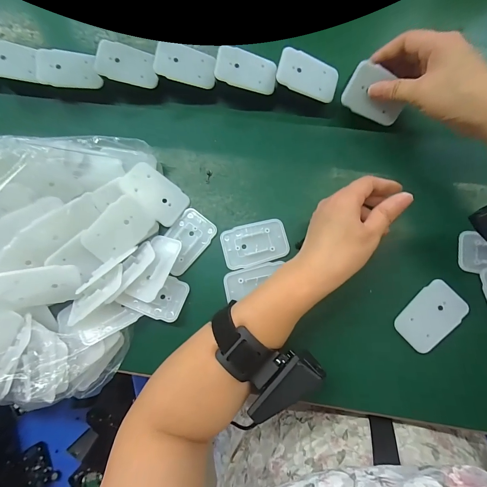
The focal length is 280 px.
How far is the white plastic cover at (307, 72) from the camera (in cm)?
30.8
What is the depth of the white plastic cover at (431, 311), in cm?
28.3
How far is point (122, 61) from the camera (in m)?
0.316
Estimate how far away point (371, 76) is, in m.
0.294
